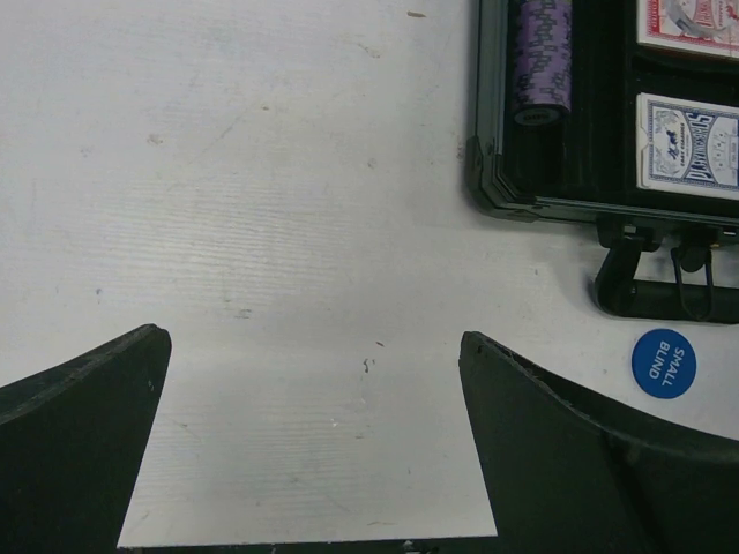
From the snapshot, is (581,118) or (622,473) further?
(581,118)

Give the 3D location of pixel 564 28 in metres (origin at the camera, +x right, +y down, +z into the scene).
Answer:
(0.118, -0.152, 0.315)

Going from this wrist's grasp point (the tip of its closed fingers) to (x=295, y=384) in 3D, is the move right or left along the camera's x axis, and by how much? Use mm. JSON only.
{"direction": "left", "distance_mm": 29}

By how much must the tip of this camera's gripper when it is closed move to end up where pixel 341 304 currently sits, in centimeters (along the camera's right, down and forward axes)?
(-0.1, -0.2, 16.9)

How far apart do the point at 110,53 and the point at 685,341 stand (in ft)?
1.417

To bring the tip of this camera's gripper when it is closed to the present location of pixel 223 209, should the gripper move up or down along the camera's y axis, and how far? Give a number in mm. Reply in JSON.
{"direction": "up", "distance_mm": 61}

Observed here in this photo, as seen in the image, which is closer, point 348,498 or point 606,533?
point 606,533

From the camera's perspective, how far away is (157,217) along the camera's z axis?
29.5cm

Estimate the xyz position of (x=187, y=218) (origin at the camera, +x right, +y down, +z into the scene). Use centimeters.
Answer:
(-11.2, -3.6, 29.9)

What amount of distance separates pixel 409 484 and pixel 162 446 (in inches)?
6.10

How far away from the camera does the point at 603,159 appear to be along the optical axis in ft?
1.149

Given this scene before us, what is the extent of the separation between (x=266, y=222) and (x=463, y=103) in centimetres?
15.8

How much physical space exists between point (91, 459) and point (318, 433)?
21.9 centimetres

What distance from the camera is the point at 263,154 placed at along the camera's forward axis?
12.34 inches

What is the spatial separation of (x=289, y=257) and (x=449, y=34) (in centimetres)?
19.1

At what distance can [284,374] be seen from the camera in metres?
0.306

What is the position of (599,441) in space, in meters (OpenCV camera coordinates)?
(0.033, 0.024, 0.075)

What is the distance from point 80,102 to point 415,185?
215 millimetres

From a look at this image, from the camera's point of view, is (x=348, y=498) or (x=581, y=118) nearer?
(x=348, y=498)

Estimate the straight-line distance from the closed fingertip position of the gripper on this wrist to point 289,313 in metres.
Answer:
0.165

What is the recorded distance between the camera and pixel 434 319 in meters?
0.331

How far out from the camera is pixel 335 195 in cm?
32.2

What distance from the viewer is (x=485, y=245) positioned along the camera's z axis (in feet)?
1.126

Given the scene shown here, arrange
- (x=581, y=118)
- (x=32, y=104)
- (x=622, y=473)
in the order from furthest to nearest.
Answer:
(x=581, y=118)
(x=32, y=104)
(x=622, y=473)

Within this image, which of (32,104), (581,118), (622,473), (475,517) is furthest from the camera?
(581,118)

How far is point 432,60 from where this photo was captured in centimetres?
34.5

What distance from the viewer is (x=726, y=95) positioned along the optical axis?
0.375 metres
